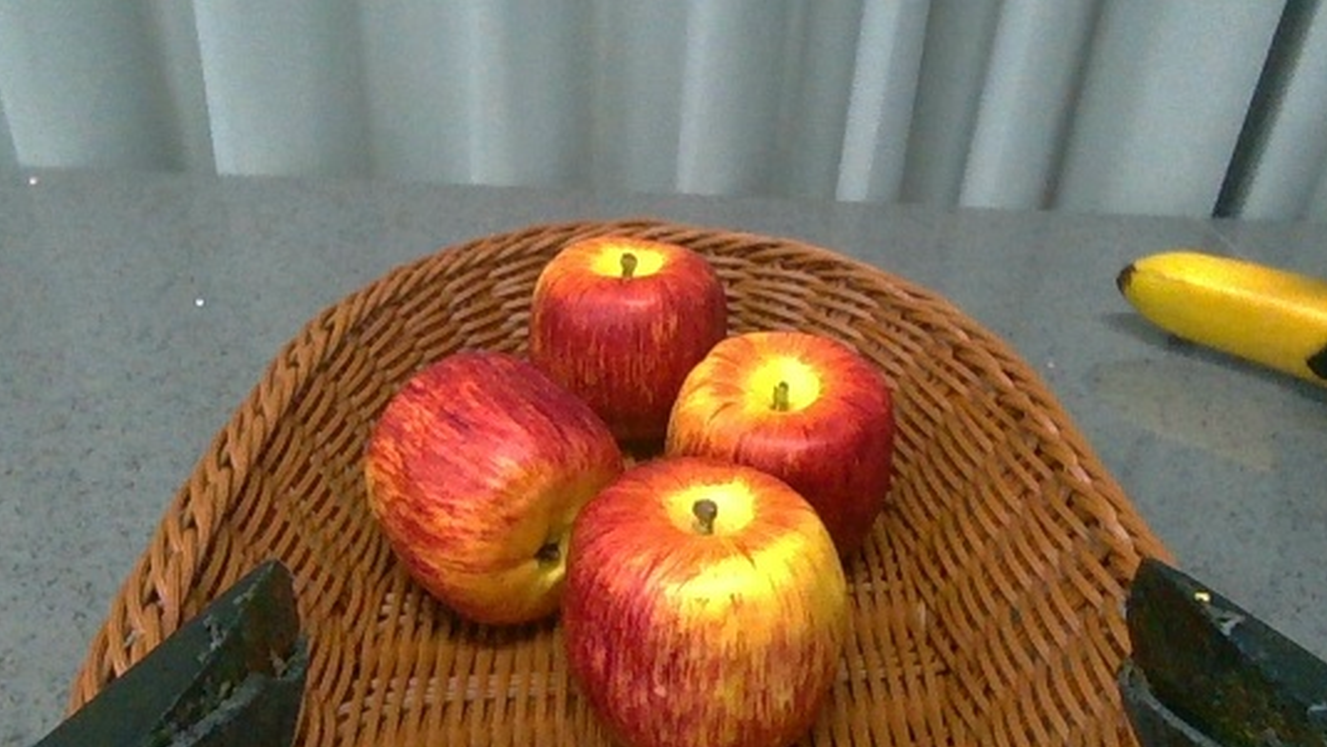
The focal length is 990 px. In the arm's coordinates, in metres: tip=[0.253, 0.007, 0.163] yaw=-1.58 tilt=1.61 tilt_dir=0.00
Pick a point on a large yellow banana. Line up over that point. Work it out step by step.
Large yellow banana: pixel (1256, 313)
Spot straight below the gripper: below the image
Gap right in the image ≈ 0.287 m
Gap up in the image ≈ 0.324 m
Image right, in the arm's axes = (cos(yaw), sin(yaw)) = (cos(-1.58), sin(-1.58)) = (-0.009, -1.000)
Image up, in the arm's axes = (-sin(yaw), cos(yaw)) = (1.000, -0.009)
Move = gap right × image right + gap up × image up = 0.287 × (-0.009, -1.000) + 0.324 × (1.000, -0.009) = (0.321, -0.290) m
Target = tip + move = (0.253, 0.007) + (0.321, -0.290) = (0.574, -0.283) m
Length of the move = √(0.321² + (-0.290)²) = 0.433 m
Lined up to begin with (within 0.02 m)? 0.433 ≥ 0.02, so no
